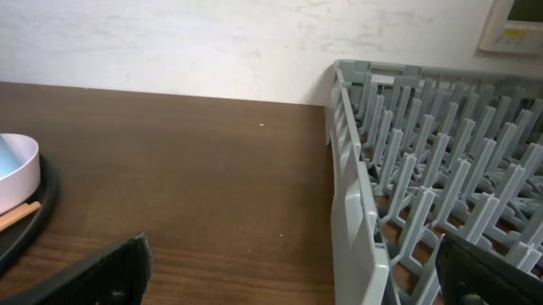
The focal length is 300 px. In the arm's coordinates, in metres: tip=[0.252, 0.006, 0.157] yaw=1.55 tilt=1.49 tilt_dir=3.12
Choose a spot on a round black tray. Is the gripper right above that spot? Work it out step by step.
Round black tray: at (17, 236)
Going straight down, the gripper lands: below the image
Error right in the image ≈ -0.257 m
Error up in the image ≈ 0.135 m
Image right, in the arm's axes = (cos(yaw), sin(yaw)) = (cos(1.55), sin(1.55)) = (0.021, 1.000)
Image up, in the arm's axes = (-sin(yaw), cos(yaw)) = (-1.000, 0.021)
Move = error right × image right + error up × image up = -0.257 × (0.021, 1.000) + 0.135 × (-1.000, 0.021) = (-0.140, -0.254) m
Goal = tip + move = (0.252, 0.006) + (-0.140, -0.254) = (0.112, -0.248) m
Length of the move = √((-0.140)² + (-0.254)²) = 0.290 m
Lined up (within 0.02 m)? 0.290 ≥ 0.02, so no
